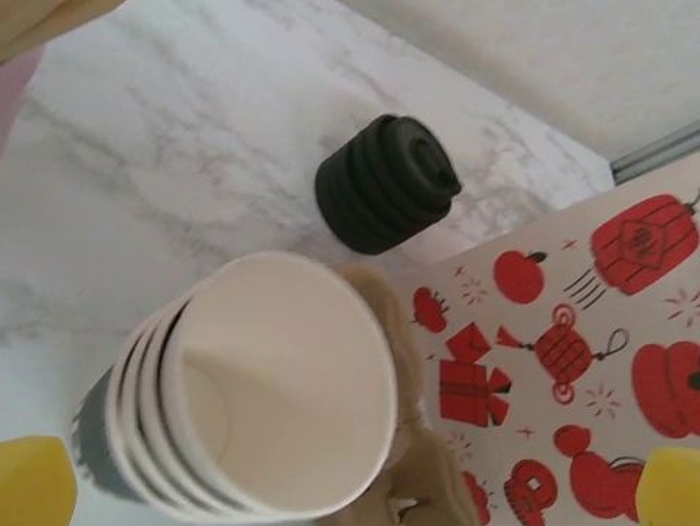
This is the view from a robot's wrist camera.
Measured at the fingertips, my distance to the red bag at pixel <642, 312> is 29 cm.
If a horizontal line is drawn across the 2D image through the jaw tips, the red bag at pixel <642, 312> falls above it.
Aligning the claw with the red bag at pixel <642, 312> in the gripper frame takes 16 cm right and 10 cm down.
